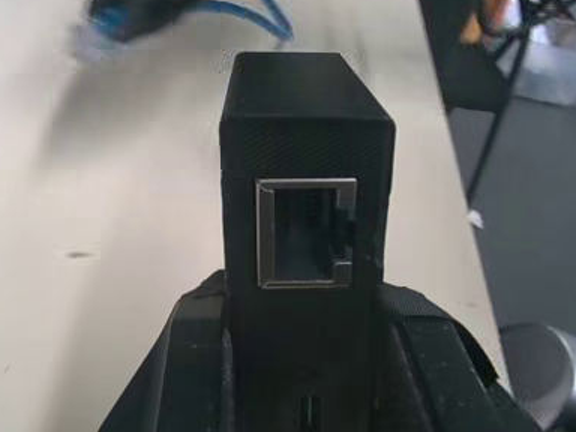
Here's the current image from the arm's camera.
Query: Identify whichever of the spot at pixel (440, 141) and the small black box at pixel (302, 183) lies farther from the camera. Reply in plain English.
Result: Of the spot at pixel (440, 141) and the small black box at pixel (302, 183), the one farther from the camera is the spot at pixel (440, 141).
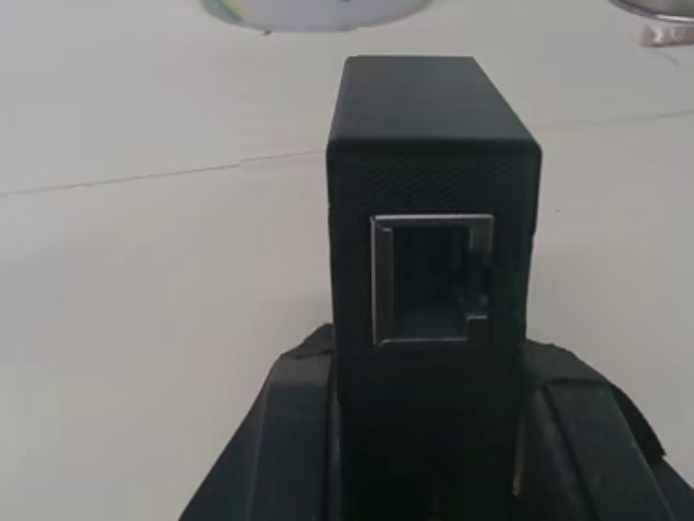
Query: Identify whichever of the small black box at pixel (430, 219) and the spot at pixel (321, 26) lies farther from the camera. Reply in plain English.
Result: Of the small black box at pixel (430, 219) and the spot at pixel (321, 26), the one farther from the camera is the spot at pixel (321, 26).
